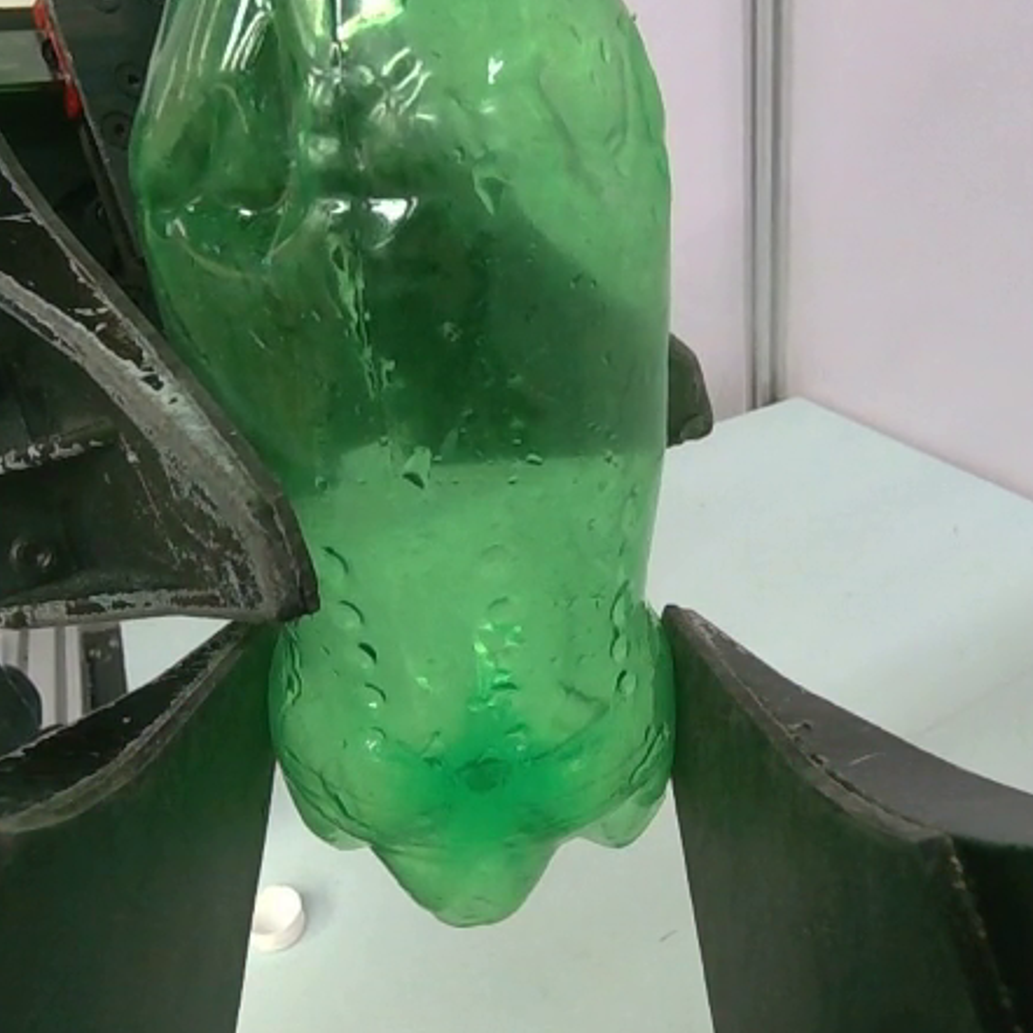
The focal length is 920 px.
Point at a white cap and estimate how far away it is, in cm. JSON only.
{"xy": [279, 917], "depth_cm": 47.6}
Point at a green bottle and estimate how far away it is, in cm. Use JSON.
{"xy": [400, 157], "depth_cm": 8.4}
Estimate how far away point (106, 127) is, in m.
0.162
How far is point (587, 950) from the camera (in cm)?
44.3
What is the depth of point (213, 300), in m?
0.098
